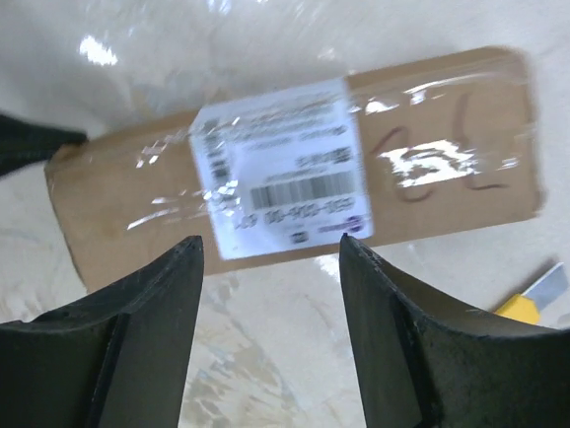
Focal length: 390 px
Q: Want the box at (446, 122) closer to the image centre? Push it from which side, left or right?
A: right
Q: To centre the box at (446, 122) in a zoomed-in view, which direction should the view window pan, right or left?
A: right
